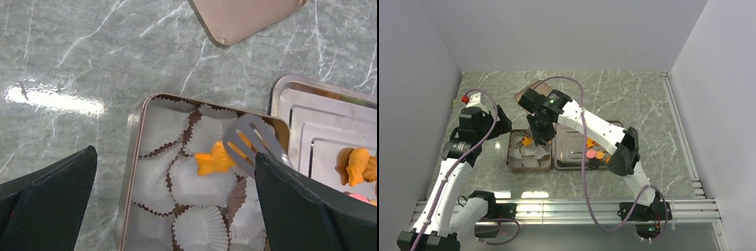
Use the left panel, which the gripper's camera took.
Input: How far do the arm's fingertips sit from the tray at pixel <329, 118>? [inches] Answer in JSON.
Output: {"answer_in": 14.6}
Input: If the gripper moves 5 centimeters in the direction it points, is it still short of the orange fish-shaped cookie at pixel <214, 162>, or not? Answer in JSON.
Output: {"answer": true}
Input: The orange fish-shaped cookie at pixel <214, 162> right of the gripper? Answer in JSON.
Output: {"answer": true}
